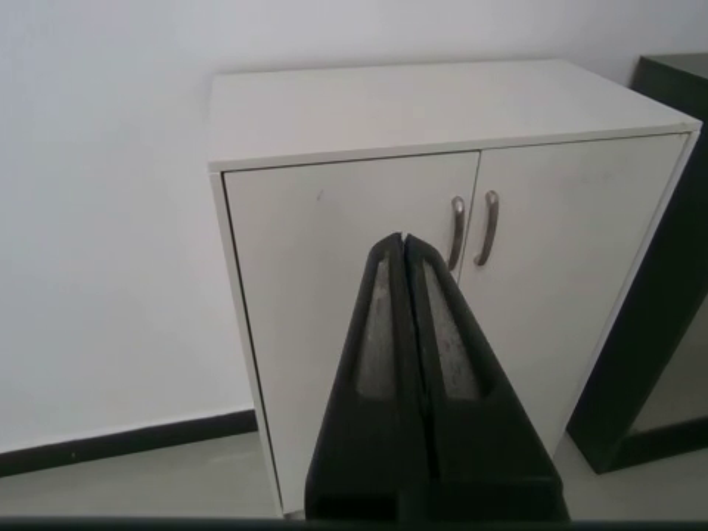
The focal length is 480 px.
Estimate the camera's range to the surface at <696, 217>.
Around 26.1 inches
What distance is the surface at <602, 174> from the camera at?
Around 20.2 inches
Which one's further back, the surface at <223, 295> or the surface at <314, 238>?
The surface at <223, 295>
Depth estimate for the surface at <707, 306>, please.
Around 27.3 inches
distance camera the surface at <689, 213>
Around 26.5 inches
